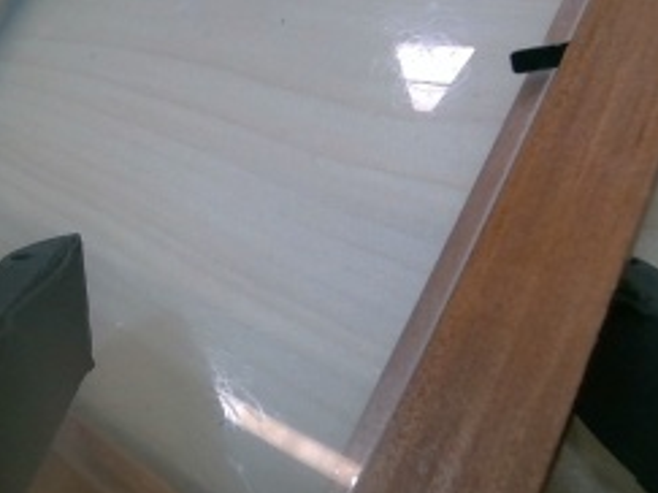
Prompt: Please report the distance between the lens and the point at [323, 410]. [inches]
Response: 4.8

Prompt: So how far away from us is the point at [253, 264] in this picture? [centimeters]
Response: 14.2

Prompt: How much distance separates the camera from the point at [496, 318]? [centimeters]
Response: 6.9

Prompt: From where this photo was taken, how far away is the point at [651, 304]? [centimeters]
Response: 7.3

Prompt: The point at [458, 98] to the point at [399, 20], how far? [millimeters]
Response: 31

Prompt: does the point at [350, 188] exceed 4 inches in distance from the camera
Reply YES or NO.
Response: YES.

